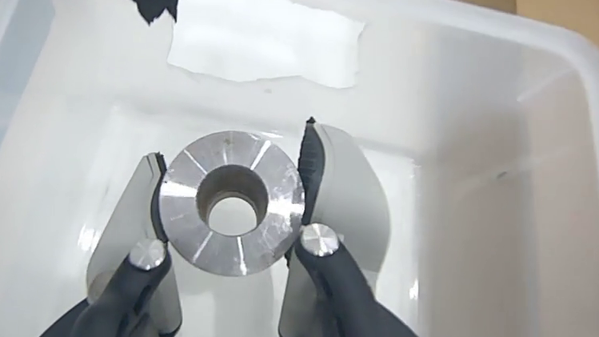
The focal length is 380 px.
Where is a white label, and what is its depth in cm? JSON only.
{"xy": [266, 42], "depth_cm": 14.7}
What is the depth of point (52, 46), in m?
0.140
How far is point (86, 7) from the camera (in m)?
0.143
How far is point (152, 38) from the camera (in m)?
0.156
